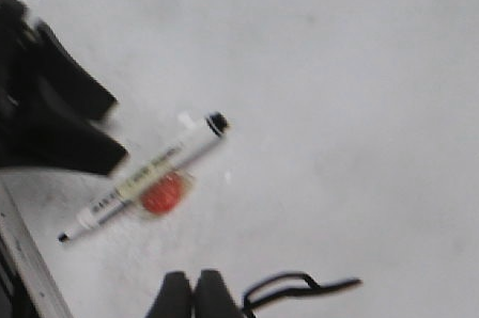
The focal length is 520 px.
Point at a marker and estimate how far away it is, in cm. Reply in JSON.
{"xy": [207, 129], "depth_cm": 34.1}
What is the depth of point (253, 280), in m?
0.30
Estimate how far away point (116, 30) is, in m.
0.40
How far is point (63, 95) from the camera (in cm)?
32.9
